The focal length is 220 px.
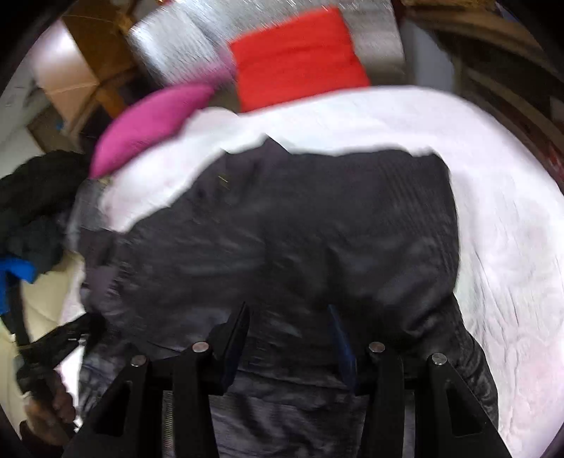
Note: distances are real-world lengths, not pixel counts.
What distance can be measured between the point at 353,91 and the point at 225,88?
55.6cm

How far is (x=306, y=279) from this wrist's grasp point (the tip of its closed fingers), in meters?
0.045

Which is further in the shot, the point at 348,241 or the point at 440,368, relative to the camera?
the point at 348,241

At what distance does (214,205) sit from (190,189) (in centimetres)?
8.8

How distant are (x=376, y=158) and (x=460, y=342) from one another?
0.649 feet

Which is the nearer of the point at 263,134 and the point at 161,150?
the point at 263,134

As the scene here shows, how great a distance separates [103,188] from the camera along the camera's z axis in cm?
50.5

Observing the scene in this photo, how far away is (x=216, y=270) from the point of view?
0.700 ft

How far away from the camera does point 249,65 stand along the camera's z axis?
50.7 cm

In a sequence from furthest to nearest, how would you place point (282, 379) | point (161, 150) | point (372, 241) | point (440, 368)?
point (161, 150)
point (372, 241)
point (282, 379)
point (440, 368)

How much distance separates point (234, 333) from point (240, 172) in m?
0.252

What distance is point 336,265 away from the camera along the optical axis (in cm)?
16.5

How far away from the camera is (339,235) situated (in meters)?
0.181

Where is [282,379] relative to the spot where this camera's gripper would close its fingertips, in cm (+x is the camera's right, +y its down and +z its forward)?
(-0.4, 4.9, -0.8)

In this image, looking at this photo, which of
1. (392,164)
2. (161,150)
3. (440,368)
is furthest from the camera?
(161,150)

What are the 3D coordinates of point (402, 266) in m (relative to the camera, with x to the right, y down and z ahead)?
(0.083, 0.013, 0.139)

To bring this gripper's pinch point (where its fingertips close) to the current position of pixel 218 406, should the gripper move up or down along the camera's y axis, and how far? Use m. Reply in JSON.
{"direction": "down", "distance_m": 0.091}

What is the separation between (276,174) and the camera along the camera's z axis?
261 millimetres

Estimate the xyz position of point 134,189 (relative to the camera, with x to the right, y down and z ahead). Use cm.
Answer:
(-43.3, -16.8, 49.2)

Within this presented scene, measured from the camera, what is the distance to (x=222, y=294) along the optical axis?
192mm

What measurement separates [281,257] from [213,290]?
0.073 m

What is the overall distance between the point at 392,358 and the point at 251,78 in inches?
28.98

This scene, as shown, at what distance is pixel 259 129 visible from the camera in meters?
0.405

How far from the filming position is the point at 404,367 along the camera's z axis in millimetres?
64

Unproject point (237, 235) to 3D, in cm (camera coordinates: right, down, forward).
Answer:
(-5.3, -1.3, 22.9)

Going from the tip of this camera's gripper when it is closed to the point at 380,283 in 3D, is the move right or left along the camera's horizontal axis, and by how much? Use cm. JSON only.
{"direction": "right", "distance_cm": 6.5}

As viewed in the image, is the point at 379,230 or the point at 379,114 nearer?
the point at 379,230
